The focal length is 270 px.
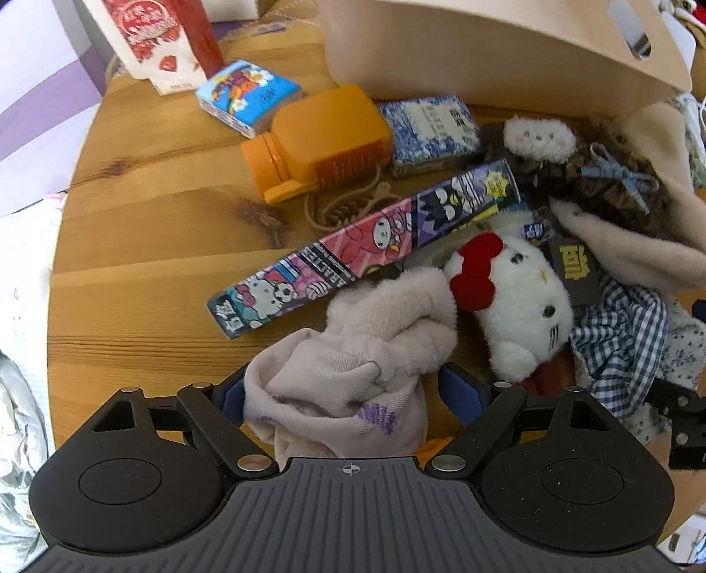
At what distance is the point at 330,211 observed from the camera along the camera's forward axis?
145 mm

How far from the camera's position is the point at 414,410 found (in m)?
0.107

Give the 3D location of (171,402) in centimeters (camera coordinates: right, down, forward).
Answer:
(-6.7, 4.0, 7.9)

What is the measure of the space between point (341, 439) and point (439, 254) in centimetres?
10.0

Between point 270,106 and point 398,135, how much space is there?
0.285 ft

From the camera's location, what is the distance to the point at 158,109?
0.164 m

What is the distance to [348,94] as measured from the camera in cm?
13.5

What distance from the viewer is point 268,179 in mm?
137

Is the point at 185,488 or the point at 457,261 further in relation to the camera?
the point at 457,261

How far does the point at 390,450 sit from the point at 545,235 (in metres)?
0.149

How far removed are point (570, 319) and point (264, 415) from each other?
15.4 centimetres

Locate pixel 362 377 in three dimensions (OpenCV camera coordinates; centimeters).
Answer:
(0.5, 3.0, 9.7)

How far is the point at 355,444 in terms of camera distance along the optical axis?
94 mm

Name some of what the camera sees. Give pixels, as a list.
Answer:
- round wooden table [146, 229]

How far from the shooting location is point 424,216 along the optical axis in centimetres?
12.2

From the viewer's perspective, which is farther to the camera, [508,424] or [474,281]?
[474,281]

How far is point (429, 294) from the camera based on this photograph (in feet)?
0.372
